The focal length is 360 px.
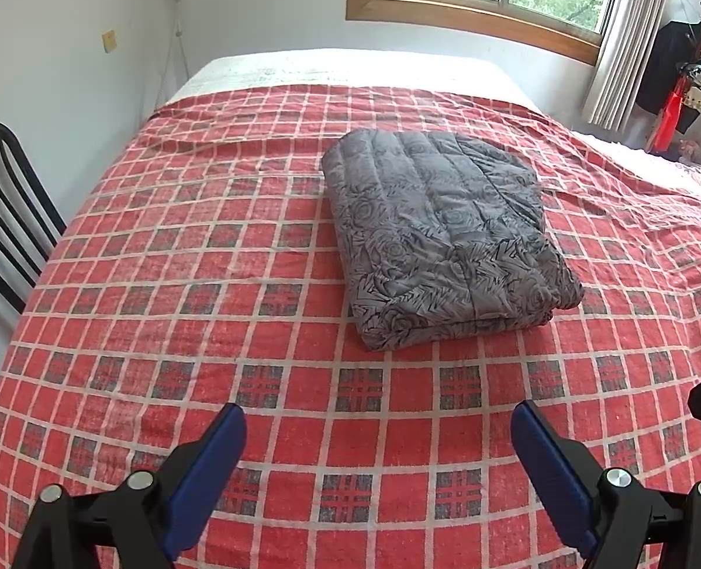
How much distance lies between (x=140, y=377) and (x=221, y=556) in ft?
0.653

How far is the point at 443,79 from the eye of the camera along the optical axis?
0.828 metres

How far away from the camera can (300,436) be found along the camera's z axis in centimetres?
29.3

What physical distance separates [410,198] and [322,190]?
188 mm

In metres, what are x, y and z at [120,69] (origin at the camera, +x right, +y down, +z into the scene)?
(-1.012, -0.939, 1.108)

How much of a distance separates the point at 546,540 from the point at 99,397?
46.7 cm

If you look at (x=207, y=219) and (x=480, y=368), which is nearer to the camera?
(x=480, y=368)

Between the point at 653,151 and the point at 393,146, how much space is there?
2254mm

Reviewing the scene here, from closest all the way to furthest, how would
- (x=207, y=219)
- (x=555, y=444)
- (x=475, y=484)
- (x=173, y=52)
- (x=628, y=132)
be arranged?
(x=555, y=444)
(x=475, y=484)
(x=207, y=219)
(x=173, y=52)
(x=628, y=132)

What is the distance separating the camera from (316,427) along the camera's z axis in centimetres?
29.9

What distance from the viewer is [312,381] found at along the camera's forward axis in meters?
0.327

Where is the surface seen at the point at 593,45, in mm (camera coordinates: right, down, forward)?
(1367, -1439, 1378)

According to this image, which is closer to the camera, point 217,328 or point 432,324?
point 432,324

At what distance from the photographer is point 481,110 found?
69.6 centimetres

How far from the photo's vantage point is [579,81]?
1.561 metres

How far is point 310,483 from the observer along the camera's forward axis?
26.7cm

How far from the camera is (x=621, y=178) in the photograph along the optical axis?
0.640 meters

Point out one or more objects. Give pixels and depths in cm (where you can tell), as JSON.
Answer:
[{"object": "red checked bedspread", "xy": [202, 350], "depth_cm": 34.6}, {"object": "curtain", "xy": [629, 18]}]
